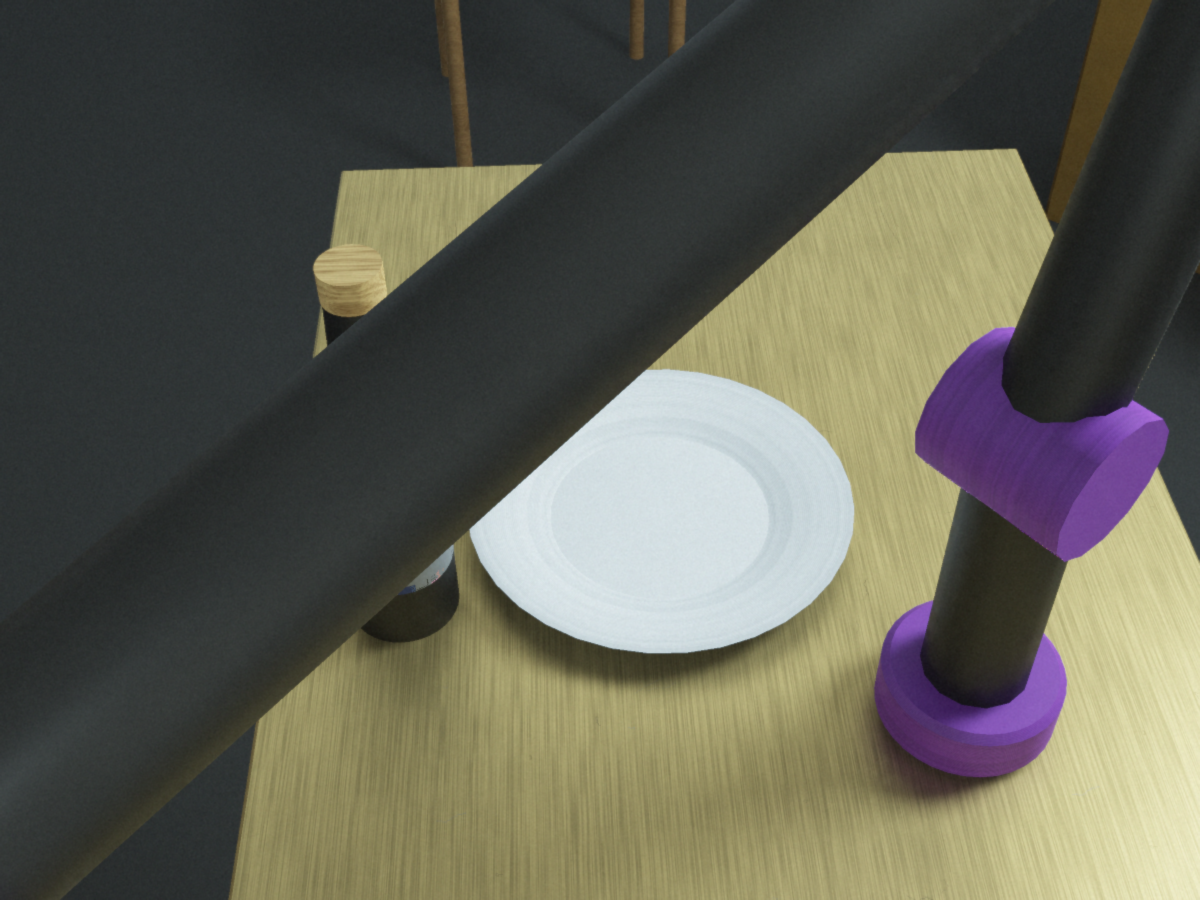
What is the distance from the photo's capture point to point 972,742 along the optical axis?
0.680m

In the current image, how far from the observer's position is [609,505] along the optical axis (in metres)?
0.829

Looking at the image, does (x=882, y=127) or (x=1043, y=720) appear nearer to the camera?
(x=882, y=127)

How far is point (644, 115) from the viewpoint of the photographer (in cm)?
32.7

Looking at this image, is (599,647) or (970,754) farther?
(599,647)

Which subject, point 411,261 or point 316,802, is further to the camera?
point 411,261

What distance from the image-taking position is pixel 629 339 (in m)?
0.322

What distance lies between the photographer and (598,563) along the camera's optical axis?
2.619 ft

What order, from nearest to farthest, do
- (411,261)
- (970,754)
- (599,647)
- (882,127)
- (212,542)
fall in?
(212,542), (882,127), (970,754), (599,647), (411,261)

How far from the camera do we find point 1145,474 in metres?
0.594

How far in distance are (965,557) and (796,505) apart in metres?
0.195

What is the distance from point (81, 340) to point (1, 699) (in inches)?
83.43

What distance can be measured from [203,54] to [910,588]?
8.179 feet

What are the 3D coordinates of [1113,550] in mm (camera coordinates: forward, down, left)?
(806, 57, -291)

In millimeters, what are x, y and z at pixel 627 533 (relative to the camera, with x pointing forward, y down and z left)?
(814, 48, -16)

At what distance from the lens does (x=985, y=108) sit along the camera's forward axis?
2.724m

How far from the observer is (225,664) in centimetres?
29.5

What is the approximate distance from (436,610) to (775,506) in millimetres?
207

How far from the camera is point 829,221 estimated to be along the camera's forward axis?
3.380ft

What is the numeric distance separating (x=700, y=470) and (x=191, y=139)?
6.881 feet

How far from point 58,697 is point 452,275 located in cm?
12.0

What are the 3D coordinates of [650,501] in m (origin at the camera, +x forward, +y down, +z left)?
(0.831, 0.030, -0.029)

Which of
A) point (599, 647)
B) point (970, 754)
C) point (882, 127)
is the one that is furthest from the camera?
point (599, 647)
